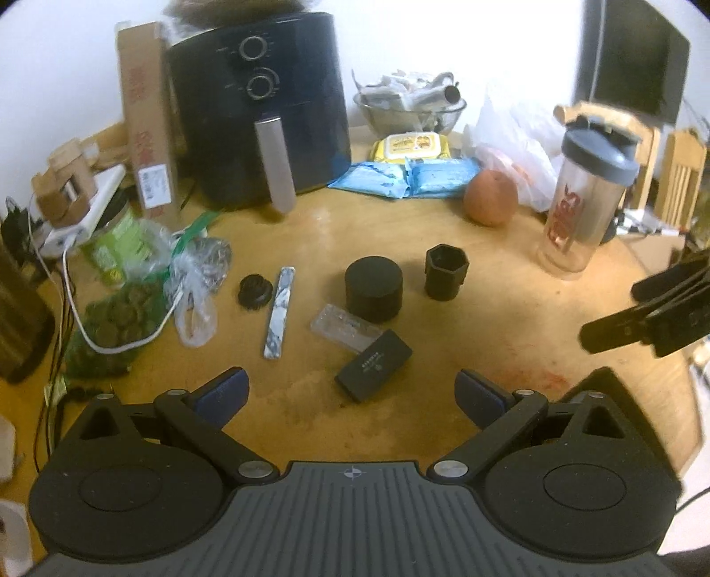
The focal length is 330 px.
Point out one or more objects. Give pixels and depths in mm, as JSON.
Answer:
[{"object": "tall carton", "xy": [147, 119], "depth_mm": 318}, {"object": "black hexagonal cup", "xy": [447, 272], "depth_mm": 312}, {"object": "round wooden table", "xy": [310, 231], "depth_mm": 442}, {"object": "black round container", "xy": [374, 288], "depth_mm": 310}, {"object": "black ridged knob", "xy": [255, 290], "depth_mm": 350}, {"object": "yellow wipes pack", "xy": [414, 146], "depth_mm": 519}]

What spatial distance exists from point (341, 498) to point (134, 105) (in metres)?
0.459

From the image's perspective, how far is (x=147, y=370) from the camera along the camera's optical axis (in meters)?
0.307

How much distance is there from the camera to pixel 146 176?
367mm

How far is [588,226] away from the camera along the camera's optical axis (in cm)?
29.2

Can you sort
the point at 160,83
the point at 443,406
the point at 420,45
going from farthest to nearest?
the point at 420,45 > the point at 160,83 > the point at 443,406

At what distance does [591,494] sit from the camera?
0.139ft

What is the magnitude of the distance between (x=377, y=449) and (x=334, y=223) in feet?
1.001

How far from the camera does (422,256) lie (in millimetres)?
396

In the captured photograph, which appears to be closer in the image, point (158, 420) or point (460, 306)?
point (158, 420)

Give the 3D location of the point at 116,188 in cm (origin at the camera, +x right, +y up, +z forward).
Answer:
(-32.2, 14.7, 35.0)

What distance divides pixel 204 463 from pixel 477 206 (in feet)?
1.413

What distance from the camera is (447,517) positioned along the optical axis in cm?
4.6

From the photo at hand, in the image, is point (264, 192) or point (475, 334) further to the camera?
point (264, 192)

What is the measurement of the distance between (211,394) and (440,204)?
44.1cm

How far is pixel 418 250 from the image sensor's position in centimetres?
40.3

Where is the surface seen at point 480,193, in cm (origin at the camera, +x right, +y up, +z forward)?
(17.1, 13.6, 39.9)

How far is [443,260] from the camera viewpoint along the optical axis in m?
0.346
